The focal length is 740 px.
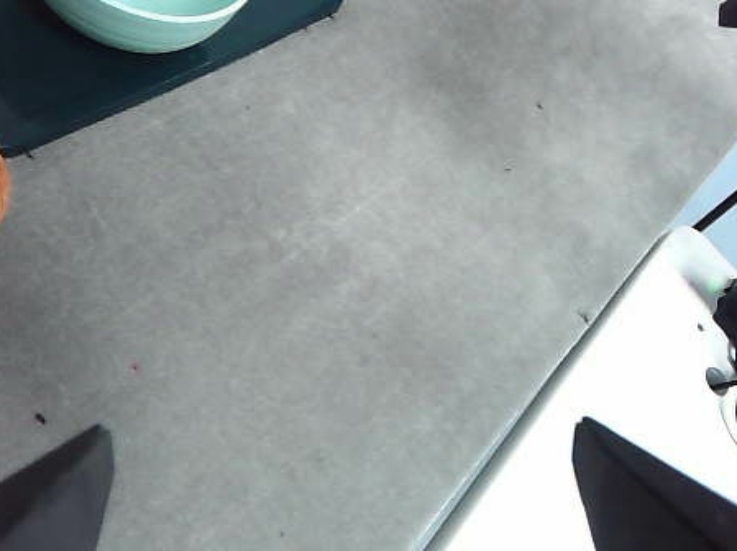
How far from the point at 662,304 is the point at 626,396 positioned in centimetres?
8.4

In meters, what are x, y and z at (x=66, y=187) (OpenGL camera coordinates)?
(-0.141, 0.041, -0.345)

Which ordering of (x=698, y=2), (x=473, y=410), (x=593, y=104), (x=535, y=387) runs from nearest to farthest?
(x=473, y=410)
(x=535, y=387)
(x=593, y=104)
(x=698, y=2)

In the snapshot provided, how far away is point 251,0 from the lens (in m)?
0.442

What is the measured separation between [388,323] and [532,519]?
4.98 inches

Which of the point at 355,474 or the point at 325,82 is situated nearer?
the point at 355,474

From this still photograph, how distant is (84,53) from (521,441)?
308 millimetres

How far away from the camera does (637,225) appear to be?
0.538m

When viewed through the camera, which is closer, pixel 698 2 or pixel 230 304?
pixel 230 304

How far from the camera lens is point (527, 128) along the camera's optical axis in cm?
52.3

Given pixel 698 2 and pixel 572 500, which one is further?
pixel 698 2

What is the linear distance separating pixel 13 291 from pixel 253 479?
0.435ft

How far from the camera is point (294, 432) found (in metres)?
0.352

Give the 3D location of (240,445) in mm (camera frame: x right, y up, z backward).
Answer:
(-58, -77, -337)

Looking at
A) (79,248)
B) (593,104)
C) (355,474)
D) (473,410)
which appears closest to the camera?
(79,248)

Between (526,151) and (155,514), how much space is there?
1.107 ft

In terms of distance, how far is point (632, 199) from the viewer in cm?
54.7

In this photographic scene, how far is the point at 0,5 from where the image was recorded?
0.361 metres

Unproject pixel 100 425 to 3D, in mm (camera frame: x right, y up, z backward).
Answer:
(-113, -63, -312)

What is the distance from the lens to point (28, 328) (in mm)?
313

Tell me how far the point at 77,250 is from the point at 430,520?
0.694 ft

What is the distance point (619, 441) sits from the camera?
0.111m

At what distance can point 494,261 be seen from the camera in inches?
18.05
